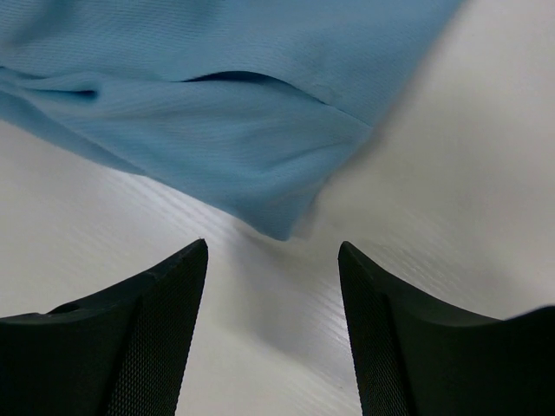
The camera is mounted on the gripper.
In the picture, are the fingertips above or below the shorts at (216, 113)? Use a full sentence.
The fingertips appear below the shorts at (216, 113) in the picture.
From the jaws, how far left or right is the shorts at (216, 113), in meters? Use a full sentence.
Relative to the jaws, the side-to-side position of the shorts at (216, 113) is 0.023 meters to the left.
